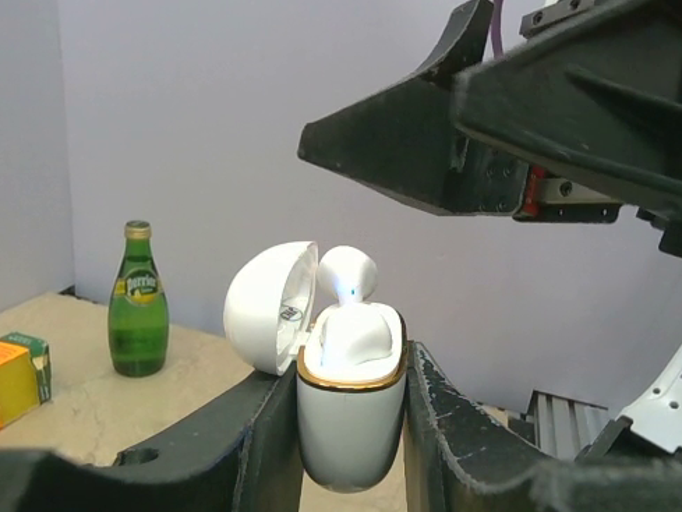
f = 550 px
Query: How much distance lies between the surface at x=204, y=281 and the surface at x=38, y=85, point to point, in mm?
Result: Around 343 mm.
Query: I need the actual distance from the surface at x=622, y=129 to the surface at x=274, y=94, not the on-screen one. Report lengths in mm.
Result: Around 621 mm.
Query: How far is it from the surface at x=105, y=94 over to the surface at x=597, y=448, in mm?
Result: Around 757 mm.
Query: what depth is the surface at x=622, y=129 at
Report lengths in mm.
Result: Around 134 mm.
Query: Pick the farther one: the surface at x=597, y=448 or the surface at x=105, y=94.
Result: The surface at x=105, y=94.
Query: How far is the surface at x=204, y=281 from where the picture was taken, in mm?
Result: Around 832 mm.
